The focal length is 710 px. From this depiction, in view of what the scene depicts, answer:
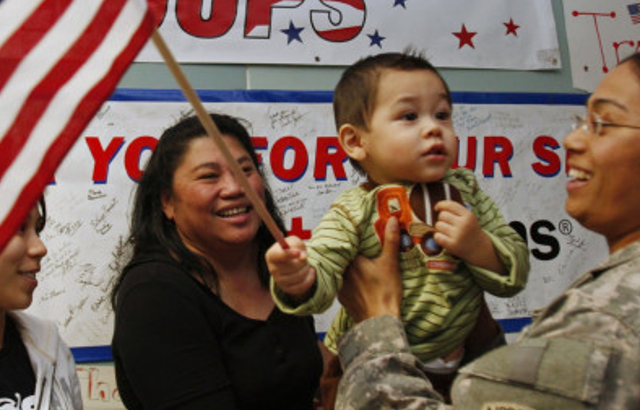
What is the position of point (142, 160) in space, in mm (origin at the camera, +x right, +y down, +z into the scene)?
(-598, -150, 2326)

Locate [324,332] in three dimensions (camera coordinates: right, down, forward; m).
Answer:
(0.01, 0.43, 2.47)

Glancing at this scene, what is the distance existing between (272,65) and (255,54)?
73 millimetres

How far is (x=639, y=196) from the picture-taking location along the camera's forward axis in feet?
3.71

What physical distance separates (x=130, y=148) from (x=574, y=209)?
60.3 inches

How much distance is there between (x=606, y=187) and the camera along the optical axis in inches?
44.9

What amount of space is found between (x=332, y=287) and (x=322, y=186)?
4.00ft

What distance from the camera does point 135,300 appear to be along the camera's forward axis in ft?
4.84

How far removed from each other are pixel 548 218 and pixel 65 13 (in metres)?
2.32

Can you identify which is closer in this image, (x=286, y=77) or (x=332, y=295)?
(x=332, y=295)

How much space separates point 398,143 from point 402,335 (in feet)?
1.49

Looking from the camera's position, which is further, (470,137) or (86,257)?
(470,137)

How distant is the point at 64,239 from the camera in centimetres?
222

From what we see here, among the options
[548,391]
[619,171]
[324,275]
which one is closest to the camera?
[548,391]

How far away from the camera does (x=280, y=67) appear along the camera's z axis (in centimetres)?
253

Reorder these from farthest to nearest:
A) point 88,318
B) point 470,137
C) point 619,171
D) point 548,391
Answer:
1. point 470,137
2. point 88,318
3. point 619,171
4. point 548,391

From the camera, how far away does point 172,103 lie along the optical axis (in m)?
2.36

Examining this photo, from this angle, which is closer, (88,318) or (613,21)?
(88,318)

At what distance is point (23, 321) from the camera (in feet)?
5.06

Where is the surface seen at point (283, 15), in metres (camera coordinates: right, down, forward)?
(-0.13, -0.68, 2.53)

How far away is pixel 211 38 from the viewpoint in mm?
2428

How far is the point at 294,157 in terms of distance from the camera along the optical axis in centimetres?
252

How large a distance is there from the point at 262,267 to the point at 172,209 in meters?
0.27
